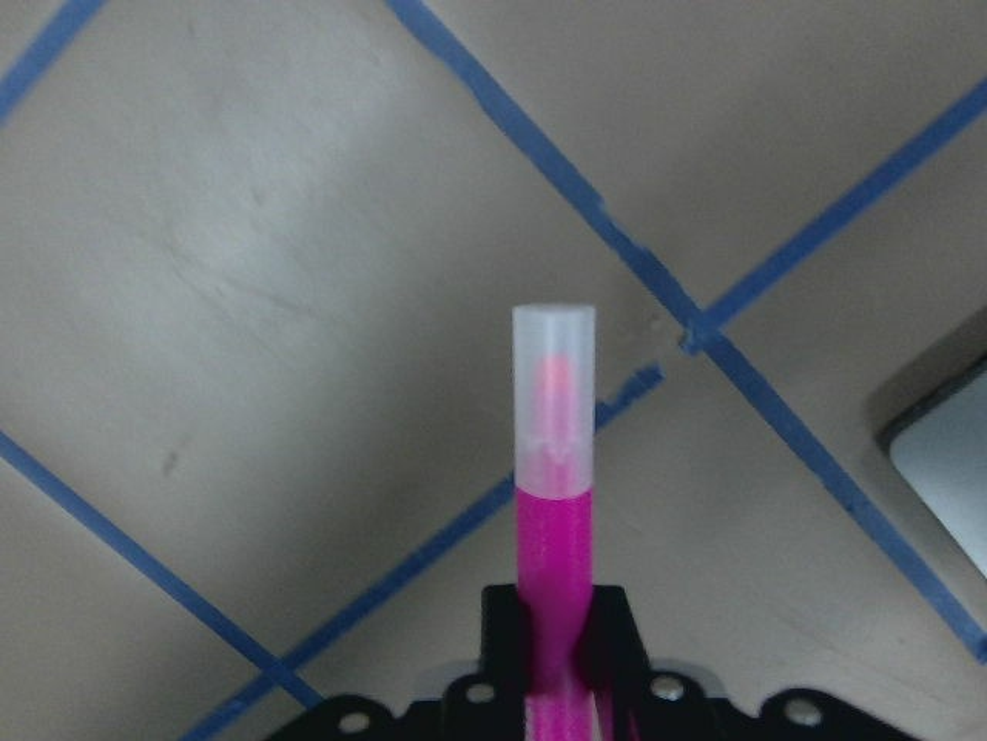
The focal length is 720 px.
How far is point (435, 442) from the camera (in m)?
0.290
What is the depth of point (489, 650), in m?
0.129
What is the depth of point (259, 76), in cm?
25.0
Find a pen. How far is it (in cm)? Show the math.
Position in the image: (552, 332)
Endpoints: (517, 522), (591, 522)
Span in pixels = 591 - 517 = 74 px
Physical span ≈ 1.5 cm
Distance = focal length × physical span / span in pixels = 720 × 1.5 / 74 = 14.6 cm
